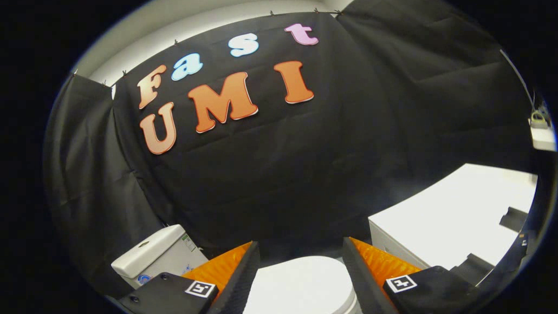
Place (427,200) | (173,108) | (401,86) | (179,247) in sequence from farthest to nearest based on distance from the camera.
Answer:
(173,108) → (401,86) → (179,247) → (427,200)

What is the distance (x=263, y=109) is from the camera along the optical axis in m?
1.02

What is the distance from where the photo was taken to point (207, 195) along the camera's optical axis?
3.521 ft

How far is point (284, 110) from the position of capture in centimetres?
102.5

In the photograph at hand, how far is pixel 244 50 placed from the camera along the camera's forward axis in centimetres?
101.4

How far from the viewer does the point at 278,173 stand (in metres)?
1.04

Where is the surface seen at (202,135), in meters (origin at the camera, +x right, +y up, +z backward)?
(-0.477, 0.160, -1.034)

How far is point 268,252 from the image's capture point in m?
1.13

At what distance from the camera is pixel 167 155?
1056 millimetres

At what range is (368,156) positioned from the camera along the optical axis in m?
1.01

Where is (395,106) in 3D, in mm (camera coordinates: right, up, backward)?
(752, 411, -953)

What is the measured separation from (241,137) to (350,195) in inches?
31.17

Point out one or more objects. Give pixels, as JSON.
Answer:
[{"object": "white cistern", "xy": [156, 254]}]

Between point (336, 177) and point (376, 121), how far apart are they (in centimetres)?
49.6

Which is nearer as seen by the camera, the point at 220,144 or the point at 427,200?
the point at 427,200

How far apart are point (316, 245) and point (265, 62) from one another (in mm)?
1481

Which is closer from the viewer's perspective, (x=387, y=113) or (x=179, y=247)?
(x=179, y=247)

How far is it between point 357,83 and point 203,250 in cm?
184.4
